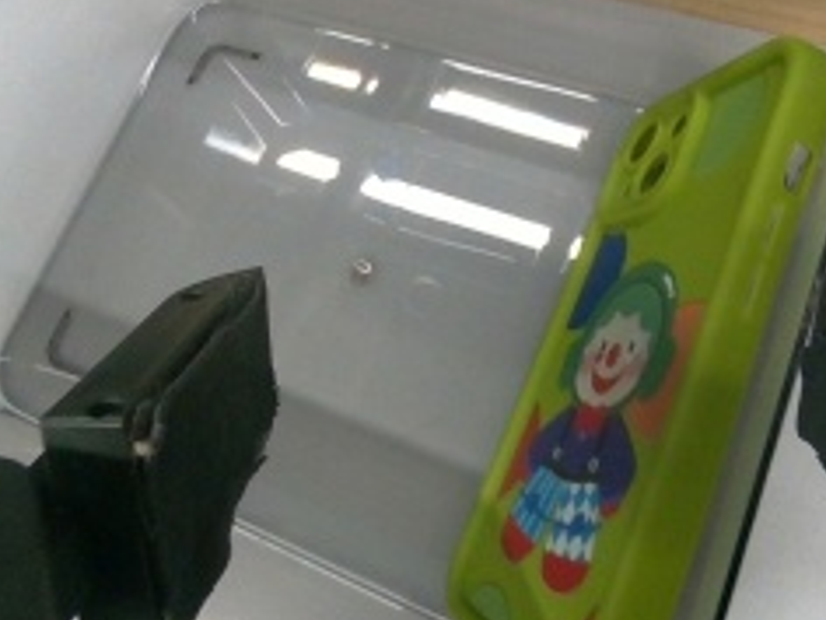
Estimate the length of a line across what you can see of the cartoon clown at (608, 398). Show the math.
Actual span ≈ 6.8 cm
Edges: (543, 547), (666, 268)
Apparent span = √((666 - 543)² + (547 - 268)²) = 305 px
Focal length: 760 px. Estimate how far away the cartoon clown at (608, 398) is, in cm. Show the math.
Distance = focal length · actual span / apparent span = 760 · 6.8 / 305 = 16.9 cm
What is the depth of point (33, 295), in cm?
26.5
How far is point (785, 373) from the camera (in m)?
0.10
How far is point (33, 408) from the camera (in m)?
0.25
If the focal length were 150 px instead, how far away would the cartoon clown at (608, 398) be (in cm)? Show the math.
Distance = focal length · actual span / apparent span = 150 · 6.8 / 305 = 3.3 cm
